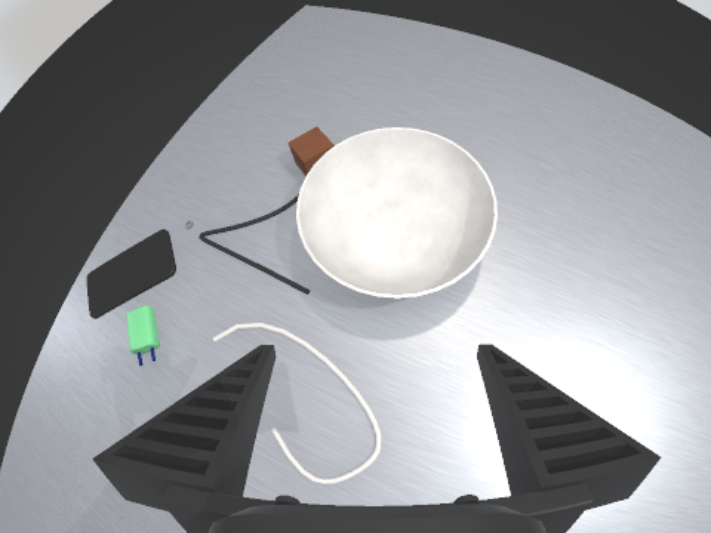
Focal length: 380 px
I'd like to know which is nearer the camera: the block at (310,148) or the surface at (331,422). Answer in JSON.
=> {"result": "surface at (331,422)"}
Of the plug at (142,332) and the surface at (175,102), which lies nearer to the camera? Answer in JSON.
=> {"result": "plug at (142,332)"}
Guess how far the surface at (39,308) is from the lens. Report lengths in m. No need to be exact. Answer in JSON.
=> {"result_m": 1.45}
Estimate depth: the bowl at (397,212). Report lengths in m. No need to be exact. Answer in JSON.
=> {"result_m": 0.40}
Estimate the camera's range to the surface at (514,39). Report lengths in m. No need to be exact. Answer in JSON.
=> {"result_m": 1.84}
